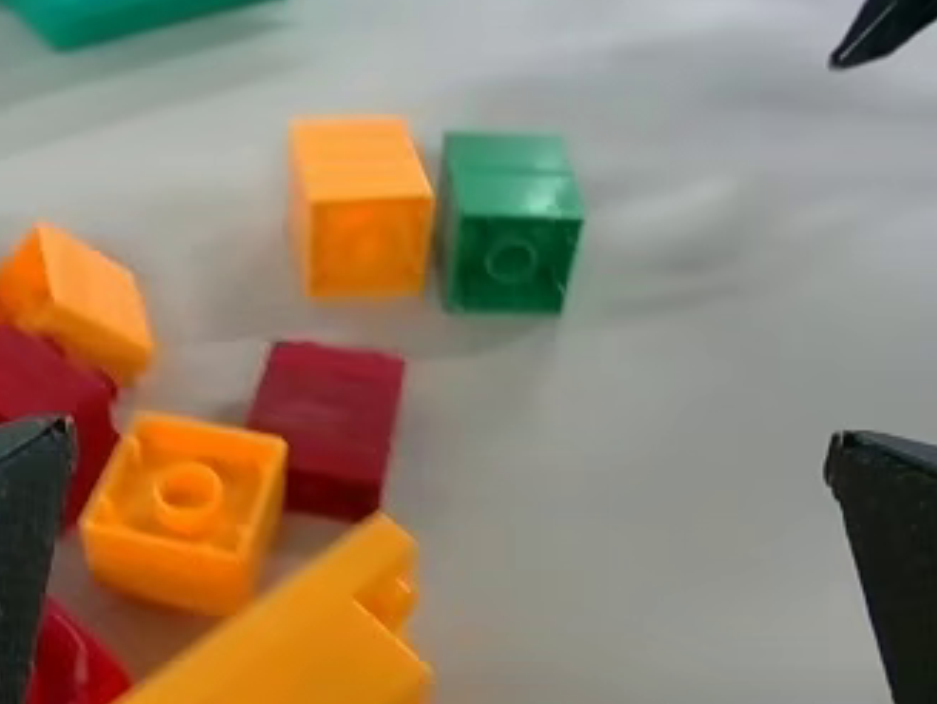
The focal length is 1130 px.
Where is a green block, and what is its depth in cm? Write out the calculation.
Pixel: (508, 229)
Endpoints: (511, 135), (511, 312)
Apparent size = 312 - 135 = 177 px
Actual size: about 4.4 cm
Distance = focal length * actual size / apparent size = 1130 * 4.4 / 177 = 28.1 cm
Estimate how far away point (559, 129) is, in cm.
34.3
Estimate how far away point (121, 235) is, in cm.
29.2
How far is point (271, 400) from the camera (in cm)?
23.4
